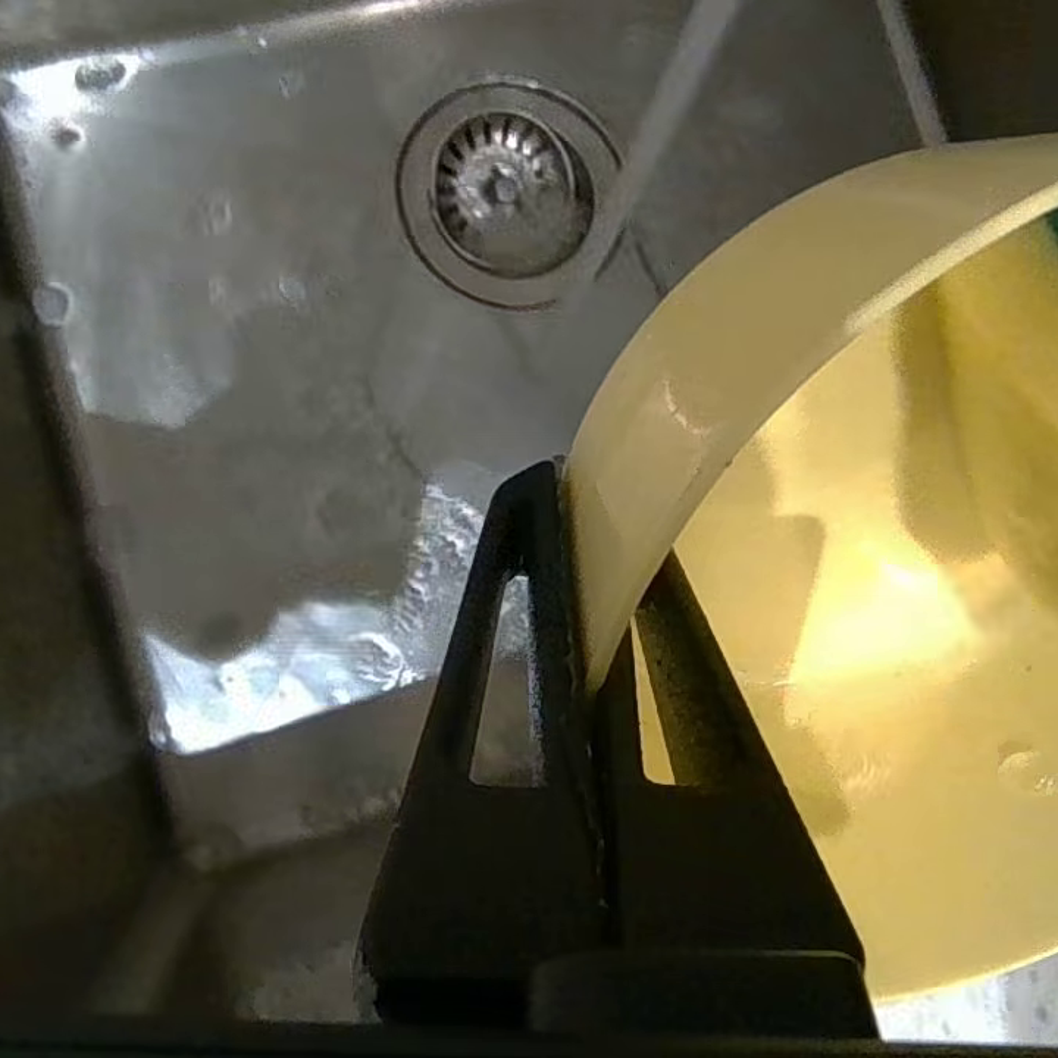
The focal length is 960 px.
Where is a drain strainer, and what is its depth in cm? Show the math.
Location: (509, 159)
Edge pixels: (404, 145), (588, 231)
Apparent size = sqrt((588 - 404)^2 + (231 - 145)^2) = 203 px
Real size ≈ 10.2 cm
Depth = focal length * real size / apparent size = 960 * 10.2 / 203 = 48.2 cm
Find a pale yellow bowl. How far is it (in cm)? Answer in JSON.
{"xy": [1032, 781], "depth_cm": 16.0}
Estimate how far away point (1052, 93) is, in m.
0.436
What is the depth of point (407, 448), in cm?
46.5
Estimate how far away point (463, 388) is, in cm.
47.1
